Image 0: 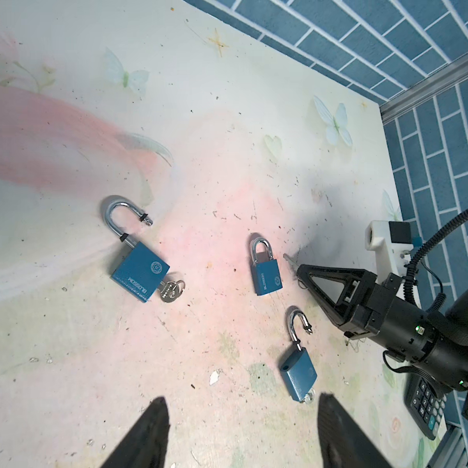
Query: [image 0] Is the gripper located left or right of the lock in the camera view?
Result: right
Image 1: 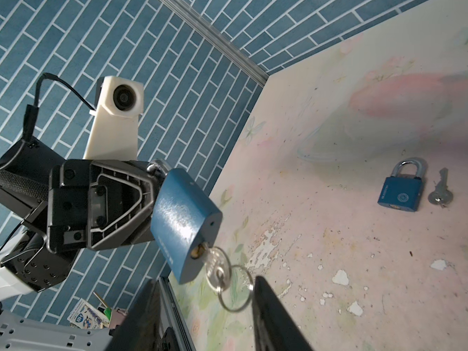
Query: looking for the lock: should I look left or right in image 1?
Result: right
